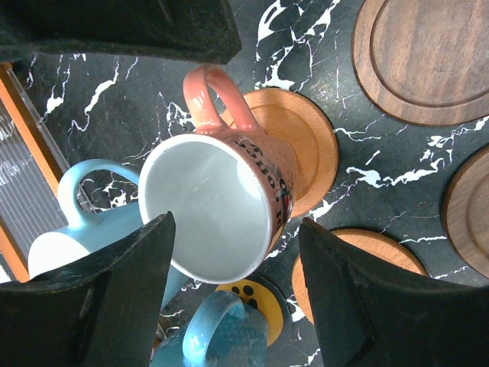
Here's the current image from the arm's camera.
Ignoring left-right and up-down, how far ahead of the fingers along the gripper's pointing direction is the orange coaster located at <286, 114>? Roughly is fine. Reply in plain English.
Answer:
Estimated 8cm.
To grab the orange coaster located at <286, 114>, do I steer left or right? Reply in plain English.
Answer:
Right, that's it.
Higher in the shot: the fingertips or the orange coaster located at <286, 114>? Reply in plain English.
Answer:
The orange coaster located at <286, 114> is higher in the shot.
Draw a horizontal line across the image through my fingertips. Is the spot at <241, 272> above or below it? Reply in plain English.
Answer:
The spot at <241, 272> appears below the fingertips in the image.
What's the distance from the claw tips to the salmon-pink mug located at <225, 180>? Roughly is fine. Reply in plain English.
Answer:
3cm.
